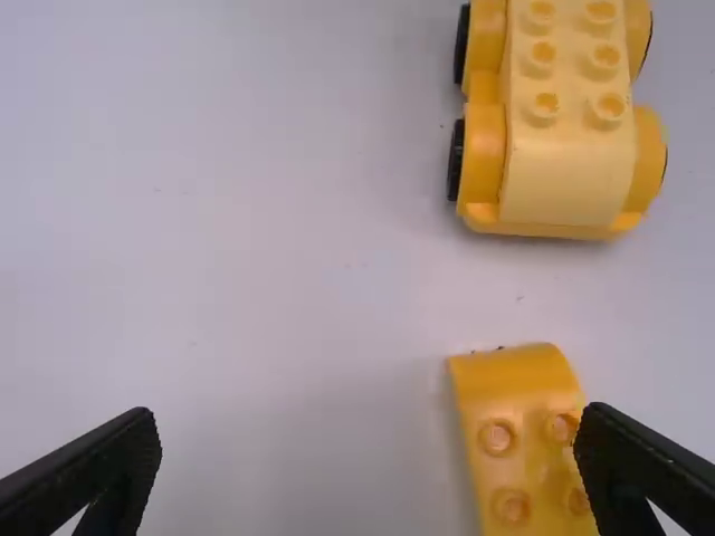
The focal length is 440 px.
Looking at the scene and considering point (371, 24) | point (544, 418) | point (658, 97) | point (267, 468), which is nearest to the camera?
point (544, 418)

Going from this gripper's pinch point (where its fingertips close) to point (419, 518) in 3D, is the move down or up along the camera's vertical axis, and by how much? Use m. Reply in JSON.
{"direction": "down", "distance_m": 0.038}

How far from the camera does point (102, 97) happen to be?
0.181m

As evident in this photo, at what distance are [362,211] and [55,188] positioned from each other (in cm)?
12.3

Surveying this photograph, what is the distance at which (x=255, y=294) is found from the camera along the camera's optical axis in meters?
0.151

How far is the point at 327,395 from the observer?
13.9 centimetres

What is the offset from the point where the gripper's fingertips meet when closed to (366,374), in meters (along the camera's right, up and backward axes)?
(-0.001, 0.002, -0.045)

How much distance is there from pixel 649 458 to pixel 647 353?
7.5cm

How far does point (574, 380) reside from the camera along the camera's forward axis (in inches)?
4.52

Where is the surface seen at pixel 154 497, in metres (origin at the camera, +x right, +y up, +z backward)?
(-0.066, -0.070, -0.134)

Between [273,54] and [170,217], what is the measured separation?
0.080 metres

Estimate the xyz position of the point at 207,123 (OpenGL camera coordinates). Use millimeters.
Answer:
(-64, 59, -173)

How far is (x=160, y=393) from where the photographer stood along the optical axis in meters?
0.144

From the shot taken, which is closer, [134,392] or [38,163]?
[134,392]

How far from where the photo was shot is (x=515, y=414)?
0.111 m

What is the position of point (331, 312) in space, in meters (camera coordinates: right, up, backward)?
(-0.012, -0.013, -0.146)

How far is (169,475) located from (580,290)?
0.144 meters

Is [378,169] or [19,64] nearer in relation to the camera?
[378,169]

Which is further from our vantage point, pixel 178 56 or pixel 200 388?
pixel 178 56

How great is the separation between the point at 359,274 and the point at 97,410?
0.098 m

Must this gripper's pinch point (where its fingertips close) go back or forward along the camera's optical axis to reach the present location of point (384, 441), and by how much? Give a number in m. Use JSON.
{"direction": "forward", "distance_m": 0.038}

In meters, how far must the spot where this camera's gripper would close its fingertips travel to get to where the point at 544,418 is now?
0.047

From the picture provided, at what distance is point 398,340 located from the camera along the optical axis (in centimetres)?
14.2

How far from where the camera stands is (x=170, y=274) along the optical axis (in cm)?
15.6

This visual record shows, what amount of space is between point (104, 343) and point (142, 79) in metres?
0.111

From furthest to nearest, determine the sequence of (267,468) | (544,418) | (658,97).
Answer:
1. (658,97)
2. (267,468)
3. (544,418)

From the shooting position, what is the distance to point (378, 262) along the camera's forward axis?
0.150m
